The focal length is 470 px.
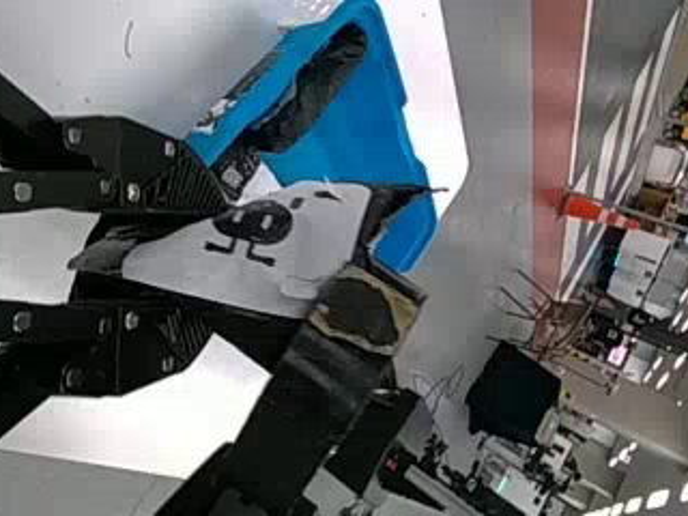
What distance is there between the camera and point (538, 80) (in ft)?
9.364

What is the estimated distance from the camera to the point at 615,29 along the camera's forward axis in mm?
3589

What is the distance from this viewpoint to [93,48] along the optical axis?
11.39 inches

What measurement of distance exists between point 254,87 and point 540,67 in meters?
3.008

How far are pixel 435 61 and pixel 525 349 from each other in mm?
4531

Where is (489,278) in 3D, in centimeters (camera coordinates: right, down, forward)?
(113.2, 15.9, 355.7)

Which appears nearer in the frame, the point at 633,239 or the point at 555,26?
the point at 555,26

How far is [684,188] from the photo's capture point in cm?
738.5

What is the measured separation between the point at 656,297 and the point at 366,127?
26.635 ft

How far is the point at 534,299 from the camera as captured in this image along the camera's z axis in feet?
16.515

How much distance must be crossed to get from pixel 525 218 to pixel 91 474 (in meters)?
3.346

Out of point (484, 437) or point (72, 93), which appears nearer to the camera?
point (72, 93)

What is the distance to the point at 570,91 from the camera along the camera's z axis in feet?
11.103

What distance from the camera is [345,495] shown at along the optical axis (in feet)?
8.704

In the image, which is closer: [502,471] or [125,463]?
[125,463]

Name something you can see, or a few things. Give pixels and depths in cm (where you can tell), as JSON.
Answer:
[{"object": "held black packet", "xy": [325, 220]}, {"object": "orange cone", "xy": [585, 207], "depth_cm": 421.2}]

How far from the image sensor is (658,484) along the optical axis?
565.9 centimetres

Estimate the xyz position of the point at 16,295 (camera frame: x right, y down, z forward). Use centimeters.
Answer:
(-21.0, 2.4, 31.0)
